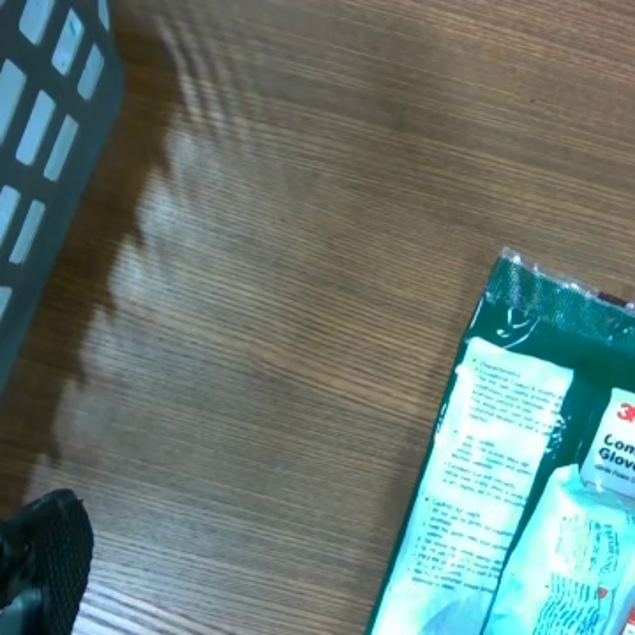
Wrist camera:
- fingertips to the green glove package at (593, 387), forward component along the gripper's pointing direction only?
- ~0.161 metres
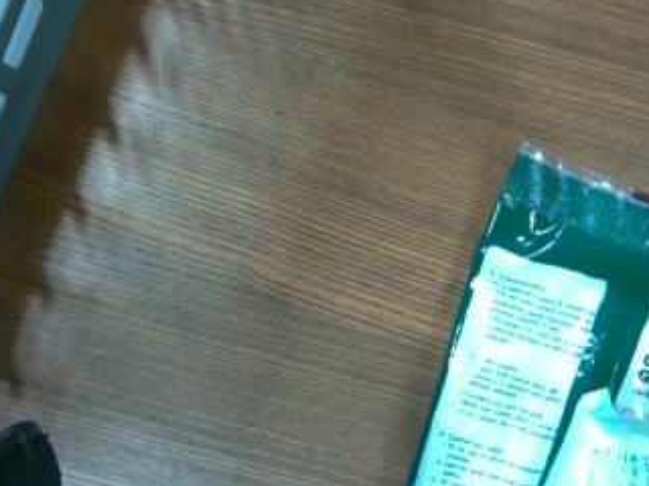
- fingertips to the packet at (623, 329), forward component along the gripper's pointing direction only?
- ~0.155 metres
